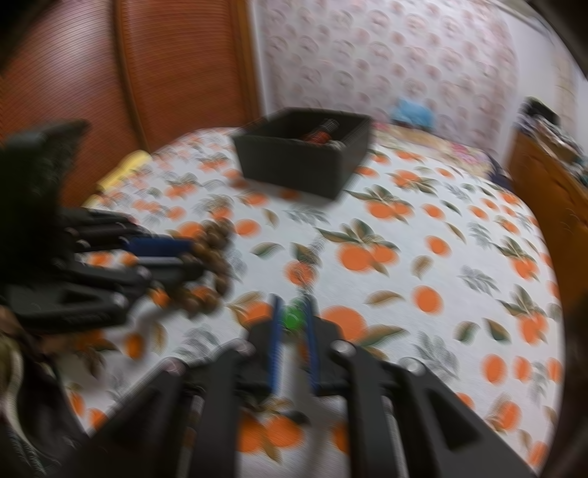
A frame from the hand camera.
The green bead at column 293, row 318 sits 122 millimetres from the camera.
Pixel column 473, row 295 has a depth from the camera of 130 millimetres.
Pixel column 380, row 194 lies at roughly 220 millimetres from the camera.
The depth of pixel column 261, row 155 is 222 millimetres.
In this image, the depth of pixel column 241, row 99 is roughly 1154 millimetres.
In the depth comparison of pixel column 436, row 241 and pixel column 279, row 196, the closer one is pixel column 436, row 241.
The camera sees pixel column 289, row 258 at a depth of 174 millimetres.
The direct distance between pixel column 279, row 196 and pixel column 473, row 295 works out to 203 millimetres.
